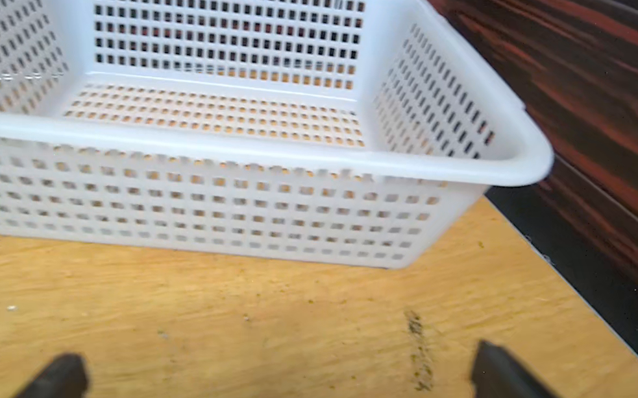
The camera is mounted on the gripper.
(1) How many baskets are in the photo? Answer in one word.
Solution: One
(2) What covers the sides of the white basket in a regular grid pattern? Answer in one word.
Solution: Holes
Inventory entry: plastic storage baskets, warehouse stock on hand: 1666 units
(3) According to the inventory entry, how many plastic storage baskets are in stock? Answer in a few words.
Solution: 1666 units
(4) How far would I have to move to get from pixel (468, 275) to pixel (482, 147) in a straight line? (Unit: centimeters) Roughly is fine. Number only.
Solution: 9
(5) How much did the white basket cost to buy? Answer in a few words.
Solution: Can't tell from the photo
